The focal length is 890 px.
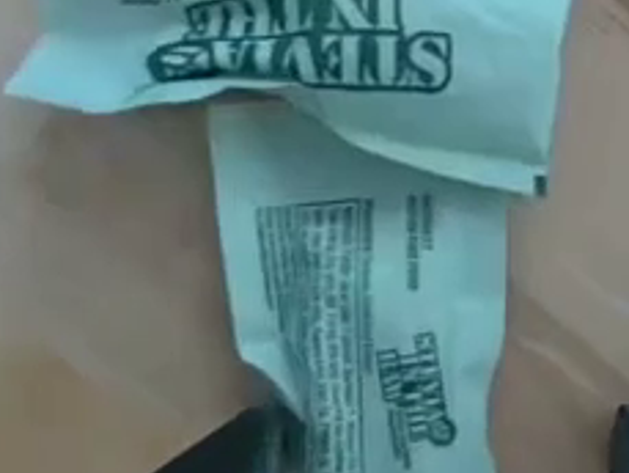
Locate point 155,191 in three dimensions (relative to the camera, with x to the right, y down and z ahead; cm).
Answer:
(-1.8, -0.5, 10.7)

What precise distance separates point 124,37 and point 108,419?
0.045 m

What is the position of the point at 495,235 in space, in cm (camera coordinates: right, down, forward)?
(2.1, 0.0, 10.0)

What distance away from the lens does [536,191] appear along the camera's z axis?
99 mm

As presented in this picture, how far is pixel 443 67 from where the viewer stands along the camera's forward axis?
0.319 feet

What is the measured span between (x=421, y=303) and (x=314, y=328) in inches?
0.49

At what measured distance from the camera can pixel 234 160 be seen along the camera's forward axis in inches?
4.06

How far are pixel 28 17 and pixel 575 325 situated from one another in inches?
2.83

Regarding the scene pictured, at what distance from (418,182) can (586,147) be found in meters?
0.020

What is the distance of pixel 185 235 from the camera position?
0.107m

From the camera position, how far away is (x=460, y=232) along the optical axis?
0.328 feet

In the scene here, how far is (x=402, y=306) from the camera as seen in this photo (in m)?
0.100

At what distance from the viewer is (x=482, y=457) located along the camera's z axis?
0.101 meters

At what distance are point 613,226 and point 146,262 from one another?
5.5 cm

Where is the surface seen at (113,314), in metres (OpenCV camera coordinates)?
(-0.024, 0.009, 0.108)

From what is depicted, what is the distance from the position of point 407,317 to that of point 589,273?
0.86 inches

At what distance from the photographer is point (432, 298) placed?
0.328 ft

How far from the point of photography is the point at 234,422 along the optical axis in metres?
0.099
